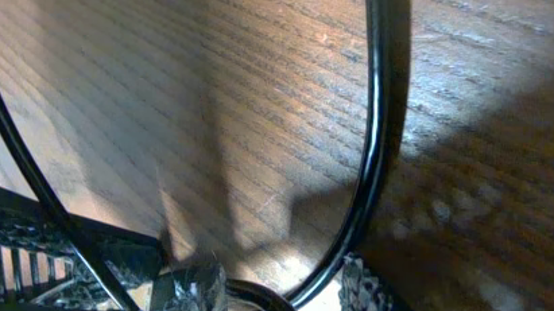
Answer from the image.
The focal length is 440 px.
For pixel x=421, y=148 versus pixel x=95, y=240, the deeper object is pixel x=95, y=240.
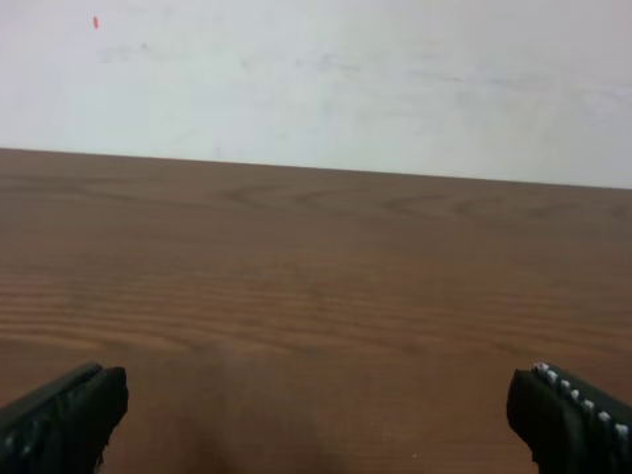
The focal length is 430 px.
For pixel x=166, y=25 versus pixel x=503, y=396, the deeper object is pixel x=166, y=25.
